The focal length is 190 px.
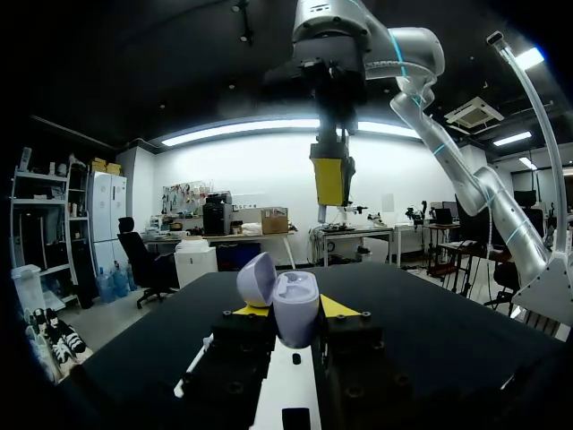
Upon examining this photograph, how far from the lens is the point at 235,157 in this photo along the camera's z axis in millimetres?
3053

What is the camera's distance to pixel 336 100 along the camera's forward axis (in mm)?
128

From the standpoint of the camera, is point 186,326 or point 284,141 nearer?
point 186,326

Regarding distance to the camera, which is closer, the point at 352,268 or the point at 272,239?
the point at 352,268

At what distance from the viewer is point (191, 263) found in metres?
1.882

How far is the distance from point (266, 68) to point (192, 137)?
5.401ft

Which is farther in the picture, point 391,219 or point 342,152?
point 391,219

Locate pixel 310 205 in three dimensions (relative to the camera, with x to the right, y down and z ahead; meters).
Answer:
(0.172, -0.331, 3.103)

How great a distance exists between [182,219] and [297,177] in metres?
2.212

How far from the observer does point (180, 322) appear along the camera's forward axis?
0.920 feet

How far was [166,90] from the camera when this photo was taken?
198.0cm

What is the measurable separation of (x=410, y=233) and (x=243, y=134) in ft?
11.911

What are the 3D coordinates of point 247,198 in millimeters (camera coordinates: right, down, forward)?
(-869, -454, 3048)

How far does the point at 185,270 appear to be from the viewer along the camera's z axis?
1869 millimetres

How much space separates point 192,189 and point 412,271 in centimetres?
399.4

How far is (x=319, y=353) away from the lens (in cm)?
21.8

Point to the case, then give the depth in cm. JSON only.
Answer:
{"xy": [288, 309], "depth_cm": 8.9}

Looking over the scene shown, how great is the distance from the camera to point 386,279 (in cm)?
48.5
